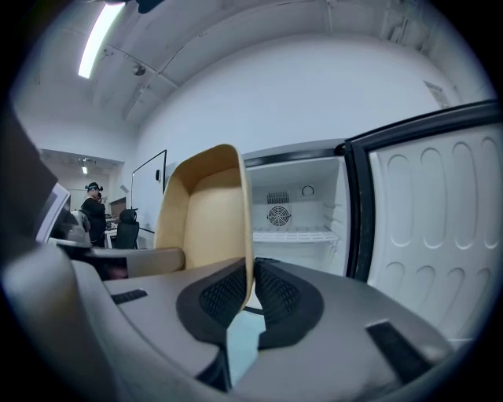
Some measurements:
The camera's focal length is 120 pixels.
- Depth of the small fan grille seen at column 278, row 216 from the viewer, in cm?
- 46.7 cm
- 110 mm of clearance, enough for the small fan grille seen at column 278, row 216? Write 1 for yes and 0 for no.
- 1
